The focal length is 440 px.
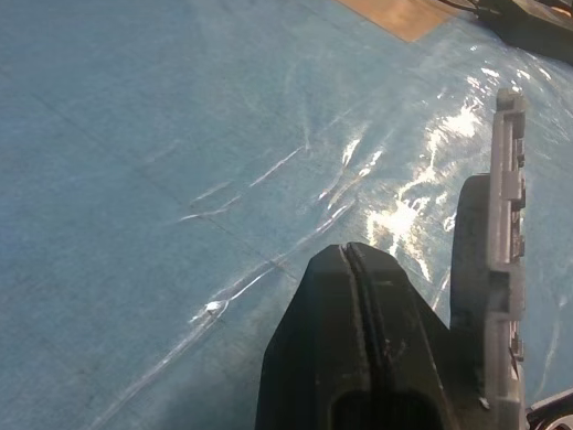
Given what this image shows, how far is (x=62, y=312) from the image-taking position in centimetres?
13.3

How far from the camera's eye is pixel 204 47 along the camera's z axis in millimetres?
286

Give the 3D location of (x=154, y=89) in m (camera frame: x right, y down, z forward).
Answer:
(-0.071, -0.067, 0.234)

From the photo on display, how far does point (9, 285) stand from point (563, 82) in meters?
0.651

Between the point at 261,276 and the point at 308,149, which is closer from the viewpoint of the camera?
the point at 261,276

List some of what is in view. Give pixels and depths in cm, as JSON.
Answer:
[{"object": "lid", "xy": [500, 258], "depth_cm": 7.4}]

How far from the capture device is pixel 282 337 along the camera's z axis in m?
0.073

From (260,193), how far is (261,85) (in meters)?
0.103

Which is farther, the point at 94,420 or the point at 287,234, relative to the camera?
the point at 287,234

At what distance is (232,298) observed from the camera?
158mm

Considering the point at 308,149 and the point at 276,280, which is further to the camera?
the point at 308,149

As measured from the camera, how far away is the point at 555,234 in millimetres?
280

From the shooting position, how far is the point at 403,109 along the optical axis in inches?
12.77

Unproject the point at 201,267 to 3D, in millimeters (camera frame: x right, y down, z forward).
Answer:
(-32, 20, 163)

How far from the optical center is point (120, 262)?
15.3cm

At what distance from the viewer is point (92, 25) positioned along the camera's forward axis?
0.851 feet

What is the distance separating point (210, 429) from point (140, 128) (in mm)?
141

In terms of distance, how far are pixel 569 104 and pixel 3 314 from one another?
1.941ft
